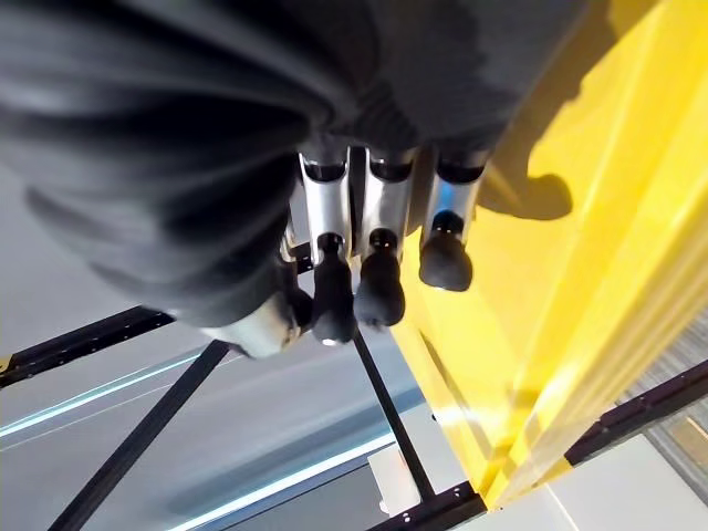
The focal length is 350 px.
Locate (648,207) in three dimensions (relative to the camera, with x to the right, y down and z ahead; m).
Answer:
(0.068, -0.016, 0.075)

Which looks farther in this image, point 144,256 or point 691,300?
point 691,300

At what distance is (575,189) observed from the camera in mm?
91

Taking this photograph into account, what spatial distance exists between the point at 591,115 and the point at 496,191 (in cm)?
4.2

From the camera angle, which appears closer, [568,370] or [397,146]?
[397,146]

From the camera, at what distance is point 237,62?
0.05 metres

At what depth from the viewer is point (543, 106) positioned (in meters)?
0.09

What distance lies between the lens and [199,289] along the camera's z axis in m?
0.07

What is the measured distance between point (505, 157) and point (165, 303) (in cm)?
10.1

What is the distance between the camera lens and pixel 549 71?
0.258 ft

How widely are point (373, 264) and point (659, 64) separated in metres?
0.07

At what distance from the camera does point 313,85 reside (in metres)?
0.06

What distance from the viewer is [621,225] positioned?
0.274 feet

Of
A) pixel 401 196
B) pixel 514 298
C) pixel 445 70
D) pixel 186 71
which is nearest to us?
pixel 186 71

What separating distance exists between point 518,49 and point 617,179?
0.04m

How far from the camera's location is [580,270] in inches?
4.03

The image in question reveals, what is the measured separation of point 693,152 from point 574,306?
58 millimetres

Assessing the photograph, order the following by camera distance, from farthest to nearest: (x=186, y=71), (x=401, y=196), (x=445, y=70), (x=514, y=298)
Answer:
1. (x=514, y=298)
2. (x=401, y=196)
3. (x=445, y=70)
4. (x=186, y=71)

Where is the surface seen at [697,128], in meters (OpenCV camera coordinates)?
(0.064, -0.027, 0.060)

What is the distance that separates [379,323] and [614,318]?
67 mm

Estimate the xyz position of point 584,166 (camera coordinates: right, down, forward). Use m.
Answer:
(0.060, -0.028, 0.085)

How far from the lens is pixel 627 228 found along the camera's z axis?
8.2 cm

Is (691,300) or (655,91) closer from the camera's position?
(655,91)
